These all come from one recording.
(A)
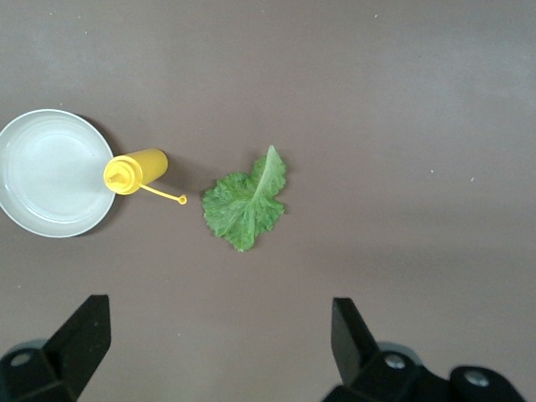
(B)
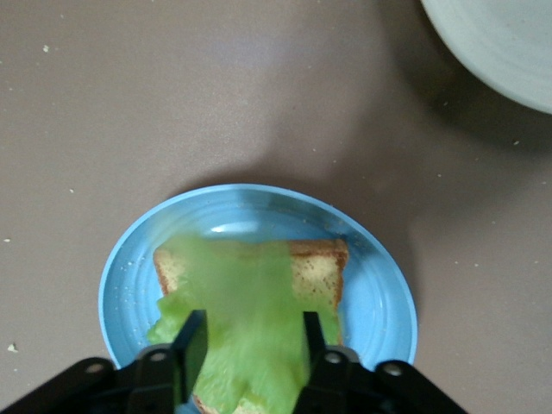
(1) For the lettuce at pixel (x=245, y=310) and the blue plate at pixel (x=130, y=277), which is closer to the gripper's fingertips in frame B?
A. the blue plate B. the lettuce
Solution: B
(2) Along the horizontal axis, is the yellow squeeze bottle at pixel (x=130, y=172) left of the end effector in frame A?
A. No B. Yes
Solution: B
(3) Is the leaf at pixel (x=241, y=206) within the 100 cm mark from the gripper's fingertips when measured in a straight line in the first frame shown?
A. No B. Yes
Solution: B
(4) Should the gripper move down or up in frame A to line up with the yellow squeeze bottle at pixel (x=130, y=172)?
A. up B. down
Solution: A
